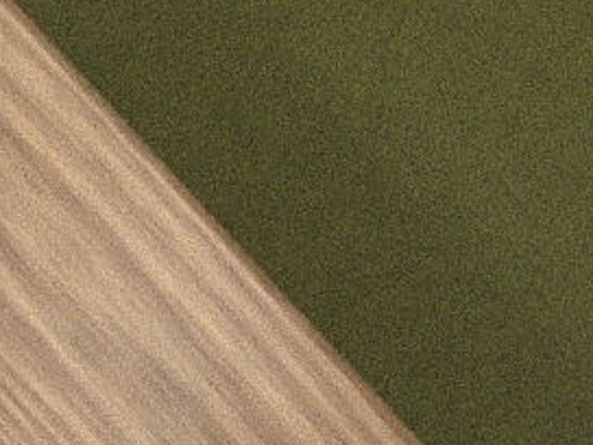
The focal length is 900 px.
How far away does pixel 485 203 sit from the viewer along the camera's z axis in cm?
113.3

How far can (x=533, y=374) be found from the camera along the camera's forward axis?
3.600 feet

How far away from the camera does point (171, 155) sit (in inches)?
46.58

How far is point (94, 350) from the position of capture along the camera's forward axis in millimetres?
250

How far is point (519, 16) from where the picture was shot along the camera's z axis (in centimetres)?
116.3

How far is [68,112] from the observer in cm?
26.1

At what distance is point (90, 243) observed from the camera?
0.836 feet

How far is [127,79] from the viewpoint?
1.204 metres

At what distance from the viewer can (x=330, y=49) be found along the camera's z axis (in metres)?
1.182
